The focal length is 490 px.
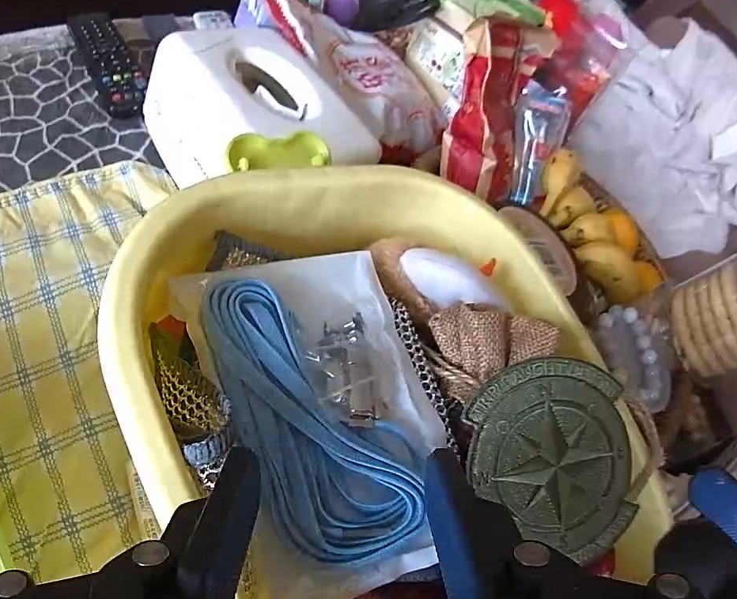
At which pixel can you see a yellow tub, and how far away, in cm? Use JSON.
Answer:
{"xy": [141, 271], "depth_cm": 13.8}

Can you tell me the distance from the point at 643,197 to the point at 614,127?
173mm

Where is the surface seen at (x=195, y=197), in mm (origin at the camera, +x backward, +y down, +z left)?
(-162, -37, 60)

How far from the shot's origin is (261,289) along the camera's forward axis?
0.176 meters

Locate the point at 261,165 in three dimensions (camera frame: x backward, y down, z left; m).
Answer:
(-0.221, -0.064, 0.050)

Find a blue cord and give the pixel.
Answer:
(315, 429)

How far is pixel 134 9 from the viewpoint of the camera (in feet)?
2.608

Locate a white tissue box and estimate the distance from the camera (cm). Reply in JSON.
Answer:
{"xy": [252, 97], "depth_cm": 30.2}

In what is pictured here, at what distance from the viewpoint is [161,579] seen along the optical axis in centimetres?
6.7

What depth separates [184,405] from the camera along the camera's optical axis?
0.427 feet

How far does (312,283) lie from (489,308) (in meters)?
0.072

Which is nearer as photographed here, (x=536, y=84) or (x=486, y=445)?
(x=486, y=445)

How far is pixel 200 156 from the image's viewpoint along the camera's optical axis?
0.304m

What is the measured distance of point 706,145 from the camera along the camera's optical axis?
3.404ft

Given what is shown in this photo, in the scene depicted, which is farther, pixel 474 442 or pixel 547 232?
pixel 547 232

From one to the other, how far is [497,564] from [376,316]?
128mm

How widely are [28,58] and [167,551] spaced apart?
50.1cm

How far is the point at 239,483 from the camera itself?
99mm

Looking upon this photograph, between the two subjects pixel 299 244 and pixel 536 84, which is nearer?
pixel 299 244

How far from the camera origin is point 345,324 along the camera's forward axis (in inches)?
7.27
